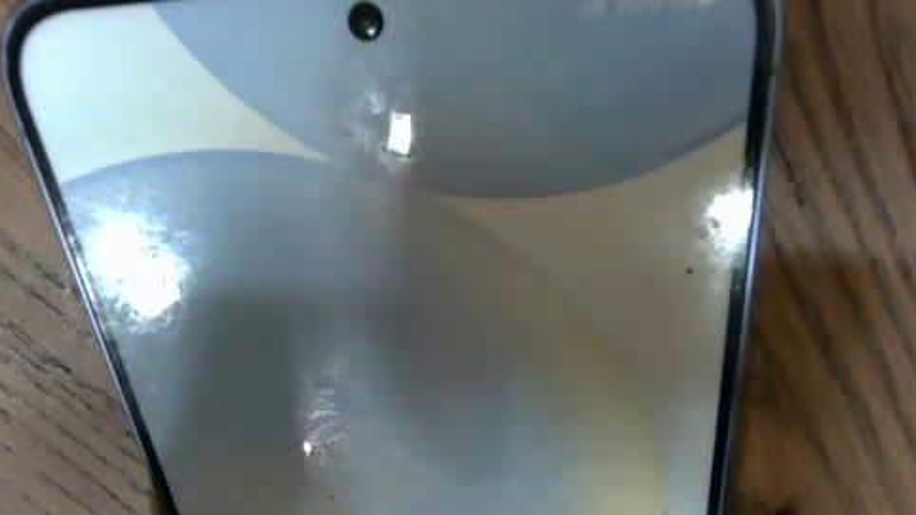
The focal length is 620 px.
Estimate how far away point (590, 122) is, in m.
0.066
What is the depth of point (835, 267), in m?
0.075
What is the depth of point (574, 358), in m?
0.079
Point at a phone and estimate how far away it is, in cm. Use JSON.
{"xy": [401, 198], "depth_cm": 7.0}
